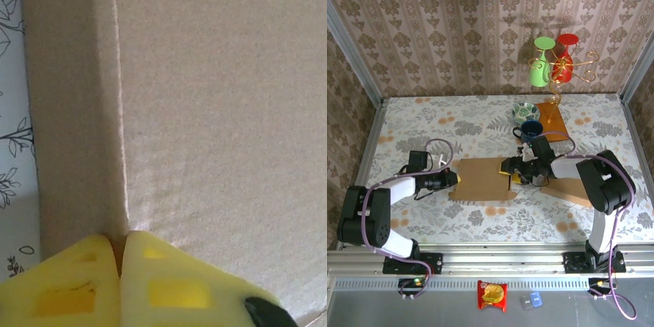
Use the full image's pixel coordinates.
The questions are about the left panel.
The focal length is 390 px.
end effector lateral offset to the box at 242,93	right 1.4 in
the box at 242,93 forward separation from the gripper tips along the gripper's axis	1.6 in
